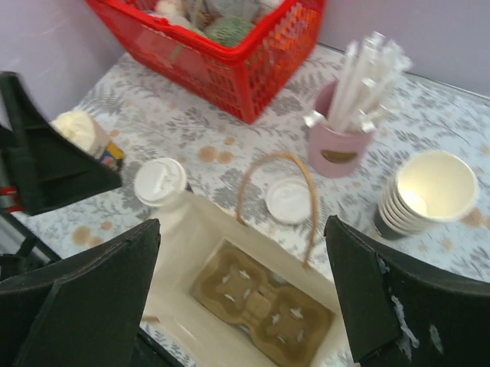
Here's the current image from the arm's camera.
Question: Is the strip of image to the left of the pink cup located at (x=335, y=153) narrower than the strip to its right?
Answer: no

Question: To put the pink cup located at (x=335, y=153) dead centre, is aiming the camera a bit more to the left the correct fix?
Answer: no

